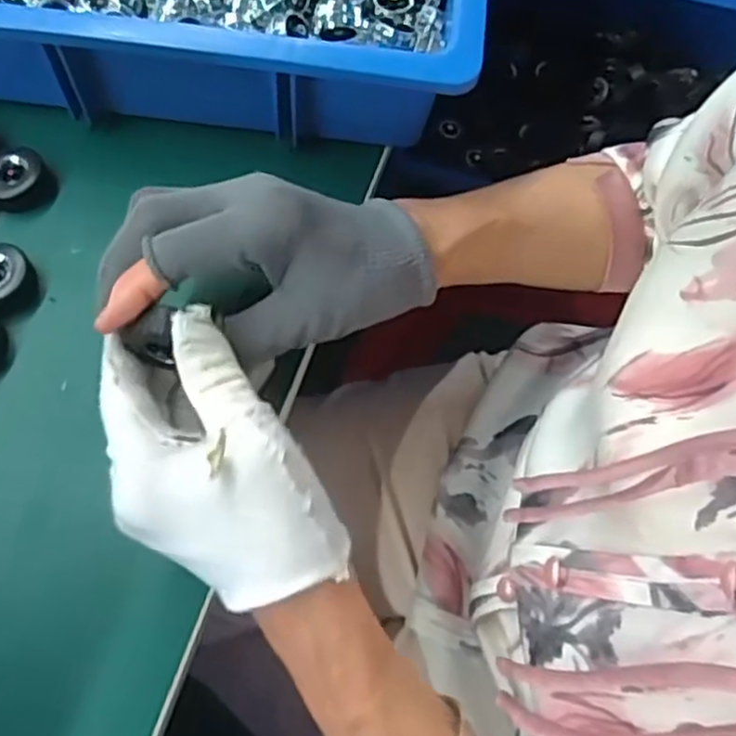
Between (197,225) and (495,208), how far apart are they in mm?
163

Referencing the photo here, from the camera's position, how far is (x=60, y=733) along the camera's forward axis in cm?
33.6

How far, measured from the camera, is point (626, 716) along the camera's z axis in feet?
0.997

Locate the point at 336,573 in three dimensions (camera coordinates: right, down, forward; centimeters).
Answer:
(-1.5, 7.6, 29.8)

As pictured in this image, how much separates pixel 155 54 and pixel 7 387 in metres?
0.192

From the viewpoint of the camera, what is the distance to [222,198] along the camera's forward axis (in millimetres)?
314

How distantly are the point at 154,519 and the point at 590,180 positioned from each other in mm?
294

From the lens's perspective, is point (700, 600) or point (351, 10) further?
point (351, 10)

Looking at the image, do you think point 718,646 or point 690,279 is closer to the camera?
point 718,646

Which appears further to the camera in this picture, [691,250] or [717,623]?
[691,250]

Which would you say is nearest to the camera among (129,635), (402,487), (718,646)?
(718,646)

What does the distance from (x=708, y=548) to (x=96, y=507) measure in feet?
0.855

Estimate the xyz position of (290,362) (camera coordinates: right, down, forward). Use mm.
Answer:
(-39, -4, 355)

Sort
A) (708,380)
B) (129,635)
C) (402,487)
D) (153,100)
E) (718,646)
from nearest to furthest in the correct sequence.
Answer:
(718,646) < (708,380) < (129,635) < (153,100) < (402,487)

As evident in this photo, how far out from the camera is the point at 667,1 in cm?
74.9

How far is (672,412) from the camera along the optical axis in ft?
1.027

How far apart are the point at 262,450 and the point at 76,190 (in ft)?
0.765

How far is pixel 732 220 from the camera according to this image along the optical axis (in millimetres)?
298

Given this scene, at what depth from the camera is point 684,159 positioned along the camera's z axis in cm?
37.5

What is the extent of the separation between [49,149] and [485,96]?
47.8 cm

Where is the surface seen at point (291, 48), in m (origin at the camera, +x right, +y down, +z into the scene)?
(-0.038, -0.160, 0.349)

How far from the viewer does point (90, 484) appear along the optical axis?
14.33 inches

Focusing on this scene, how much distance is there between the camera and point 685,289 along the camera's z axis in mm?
322
